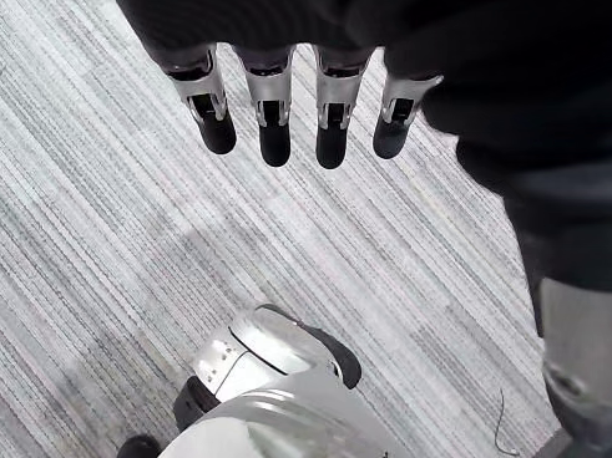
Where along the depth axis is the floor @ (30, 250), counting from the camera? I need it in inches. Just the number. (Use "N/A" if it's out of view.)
22.7
